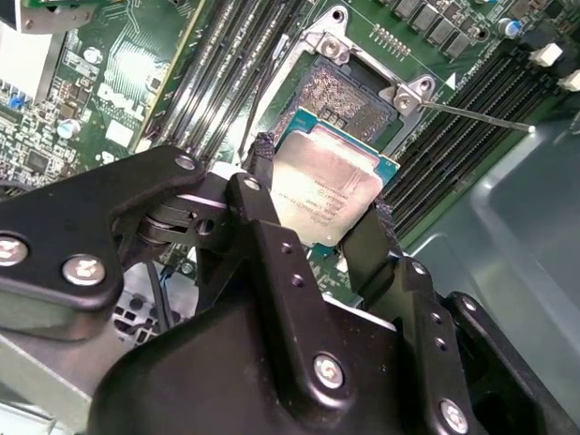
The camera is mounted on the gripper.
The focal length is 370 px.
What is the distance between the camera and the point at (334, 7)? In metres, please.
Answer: 0.170 m
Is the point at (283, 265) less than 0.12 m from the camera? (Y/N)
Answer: Y
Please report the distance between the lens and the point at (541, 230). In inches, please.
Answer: 6.6 in
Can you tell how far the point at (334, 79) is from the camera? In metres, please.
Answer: 0.185 m
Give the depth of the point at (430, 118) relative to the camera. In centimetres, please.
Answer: 19.7 cm
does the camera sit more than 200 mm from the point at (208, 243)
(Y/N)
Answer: N
